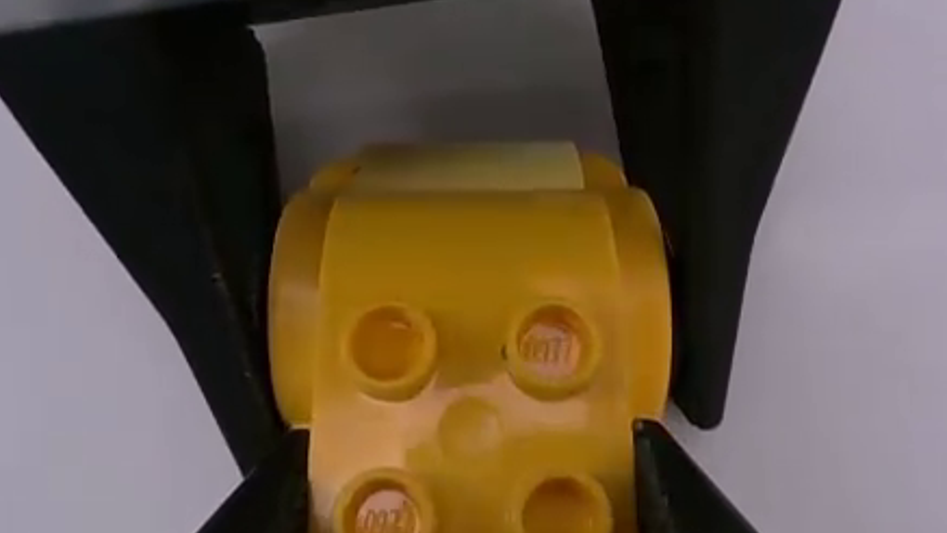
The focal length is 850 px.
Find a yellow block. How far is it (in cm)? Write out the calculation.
Pixel: (471, 306)
Edge pixels: (282, 410), (659, 410)
Size in pixels = 659 - 282 = 377 px
Real size ~ 4.2 cm
Depth = focal length * real size / size in pixels = 850 * 4.2 / 377 = 9.5 cm
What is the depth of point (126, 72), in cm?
8.9
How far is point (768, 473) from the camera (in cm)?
13.2
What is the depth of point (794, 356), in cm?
14.0
